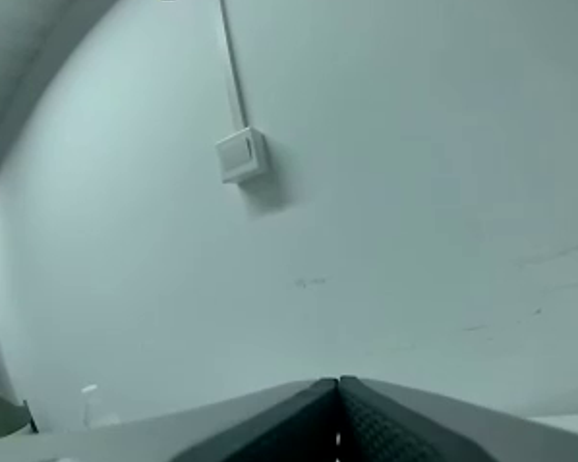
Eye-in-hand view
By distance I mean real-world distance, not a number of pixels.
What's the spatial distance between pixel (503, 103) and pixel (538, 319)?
A straight line from pixel (503, 103) to pixel (538, 319) would be 356 millimetres long.

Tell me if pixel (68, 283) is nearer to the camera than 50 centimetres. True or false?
False.

